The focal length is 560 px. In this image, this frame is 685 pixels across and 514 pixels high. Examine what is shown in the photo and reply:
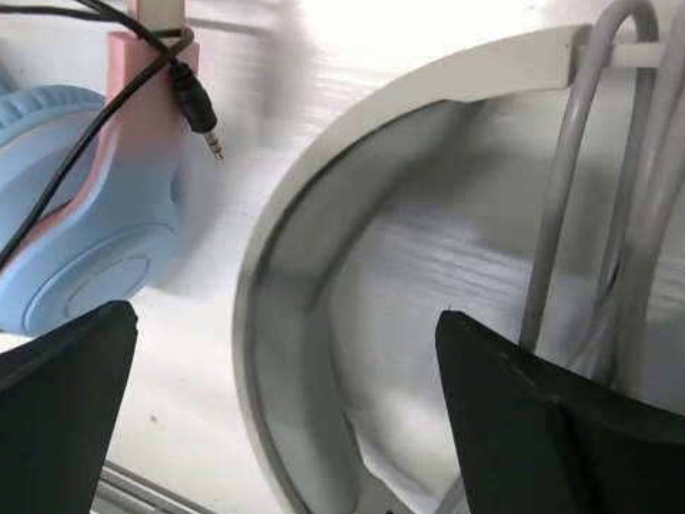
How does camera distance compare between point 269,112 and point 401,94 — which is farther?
point 269,112

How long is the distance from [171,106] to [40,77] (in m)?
0.100

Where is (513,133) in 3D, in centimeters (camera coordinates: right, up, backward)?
(4.8, 3.5, -16.0)

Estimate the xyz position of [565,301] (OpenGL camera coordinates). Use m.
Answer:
(0.067, -0.013, -0.172)

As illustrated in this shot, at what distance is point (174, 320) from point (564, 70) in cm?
18.5

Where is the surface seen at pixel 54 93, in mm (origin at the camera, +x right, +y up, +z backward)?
(-85, 48, -160)

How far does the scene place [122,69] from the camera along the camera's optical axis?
0.444 feet

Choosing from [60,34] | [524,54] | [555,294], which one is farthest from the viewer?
[60,34]

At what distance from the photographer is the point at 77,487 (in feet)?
0.366

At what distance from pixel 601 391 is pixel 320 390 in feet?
0.381

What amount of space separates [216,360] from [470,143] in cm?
13.9

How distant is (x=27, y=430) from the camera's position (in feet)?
0.302

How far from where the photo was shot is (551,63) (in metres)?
0.105

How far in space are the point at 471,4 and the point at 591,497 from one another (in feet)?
0.415

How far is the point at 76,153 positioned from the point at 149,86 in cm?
2.5

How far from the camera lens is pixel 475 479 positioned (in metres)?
0.116

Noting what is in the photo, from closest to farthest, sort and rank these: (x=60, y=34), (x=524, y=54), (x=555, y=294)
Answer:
(x=524, y=54) → (x=555, y=294) → (x=60, y=34)

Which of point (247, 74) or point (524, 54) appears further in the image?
point (247, 74)

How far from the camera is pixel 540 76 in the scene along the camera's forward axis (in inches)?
4.19

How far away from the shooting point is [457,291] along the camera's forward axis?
0.184 meters

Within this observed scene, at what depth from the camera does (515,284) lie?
0.578 ft

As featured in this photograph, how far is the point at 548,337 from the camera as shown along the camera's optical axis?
178 millimetres

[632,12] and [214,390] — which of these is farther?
[214,390]
